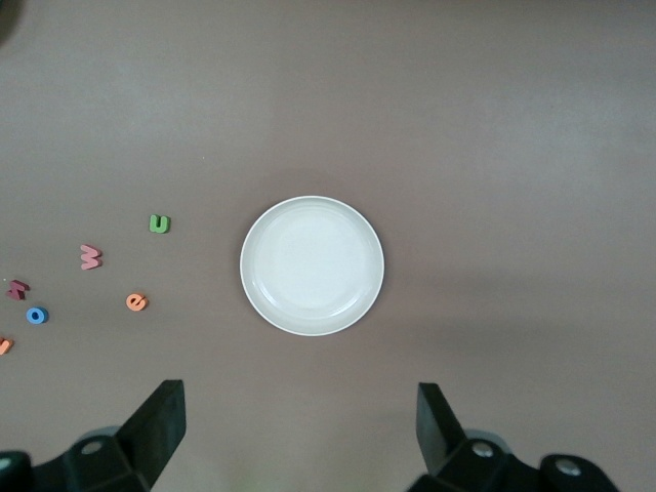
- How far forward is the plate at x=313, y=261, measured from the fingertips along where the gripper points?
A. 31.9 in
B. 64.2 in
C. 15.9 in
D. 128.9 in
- C
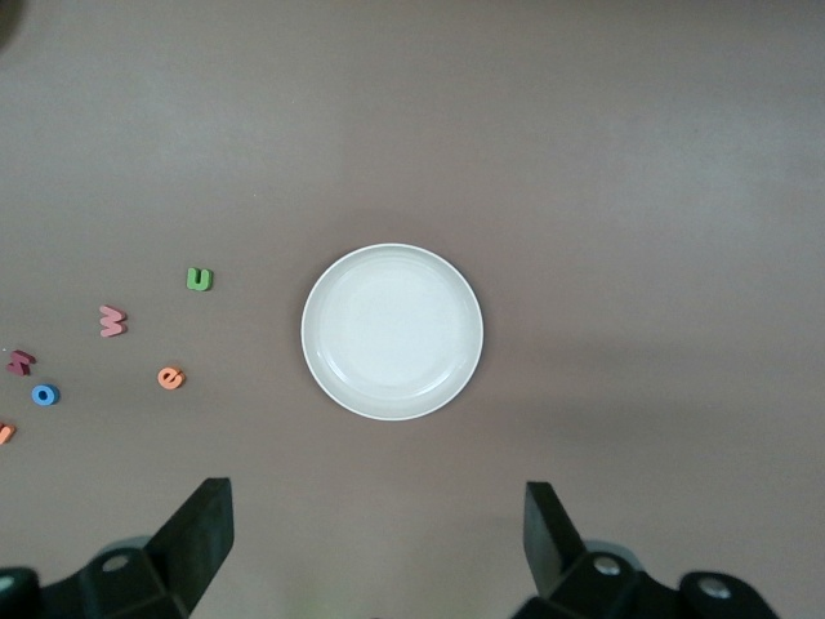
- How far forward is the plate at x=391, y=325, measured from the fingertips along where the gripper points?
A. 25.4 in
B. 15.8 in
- B
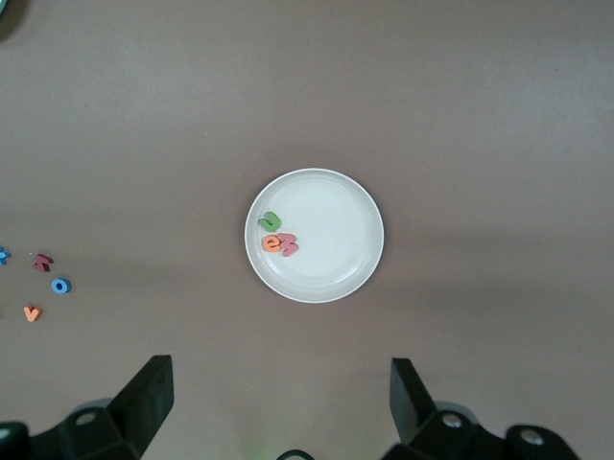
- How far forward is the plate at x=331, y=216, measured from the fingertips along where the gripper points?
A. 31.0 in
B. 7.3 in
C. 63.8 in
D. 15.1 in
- D
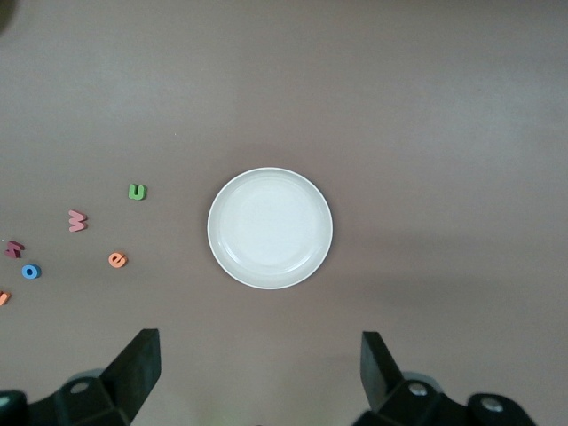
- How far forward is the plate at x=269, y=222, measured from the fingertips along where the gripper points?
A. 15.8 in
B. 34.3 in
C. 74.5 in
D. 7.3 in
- A
